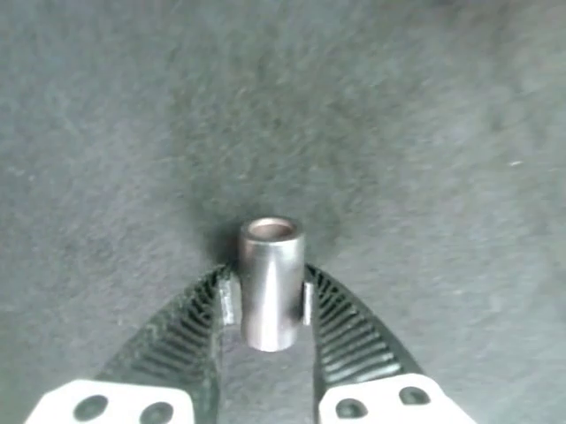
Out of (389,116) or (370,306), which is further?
(370,306)

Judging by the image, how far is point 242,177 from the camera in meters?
0.120

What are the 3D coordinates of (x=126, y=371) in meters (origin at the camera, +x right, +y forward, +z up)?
(-0.032, 0.083, -0.034)

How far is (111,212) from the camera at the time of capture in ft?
0.392

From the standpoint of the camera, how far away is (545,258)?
141 millimetres

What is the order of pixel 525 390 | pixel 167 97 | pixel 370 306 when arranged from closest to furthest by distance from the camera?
pixel 167 97 → pixel 370 306 → pixel 525 390

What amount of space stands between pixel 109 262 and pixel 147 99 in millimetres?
52

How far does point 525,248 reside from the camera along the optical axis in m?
0.139

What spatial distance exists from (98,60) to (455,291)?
134mm

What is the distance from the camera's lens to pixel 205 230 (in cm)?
12.5

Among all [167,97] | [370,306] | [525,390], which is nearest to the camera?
[167,97]

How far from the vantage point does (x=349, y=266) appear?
0.441 ft

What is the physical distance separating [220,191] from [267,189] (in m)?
0.014

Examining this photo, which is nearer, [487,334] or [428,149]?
[428,149]

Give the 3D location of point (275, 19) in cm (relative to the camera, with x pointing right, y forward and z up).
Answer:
(-0.1, 10.5, 4.9)

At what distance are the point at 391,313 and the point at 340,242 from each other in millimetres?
35

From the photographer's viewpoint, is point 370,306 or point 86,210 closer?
point 86,210

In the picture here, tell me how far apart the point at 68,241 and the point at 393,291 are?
10.6 centimetres

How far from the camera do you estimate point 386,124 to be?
4.66 inches

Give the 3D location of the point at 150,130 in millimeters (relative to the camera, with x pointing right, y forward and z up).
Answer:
(-36, 112, 21)

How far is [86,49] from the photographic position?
0.103 metres

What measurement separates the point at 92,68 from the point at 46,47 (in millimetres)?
12

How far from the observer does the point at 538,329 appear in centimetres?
15.3
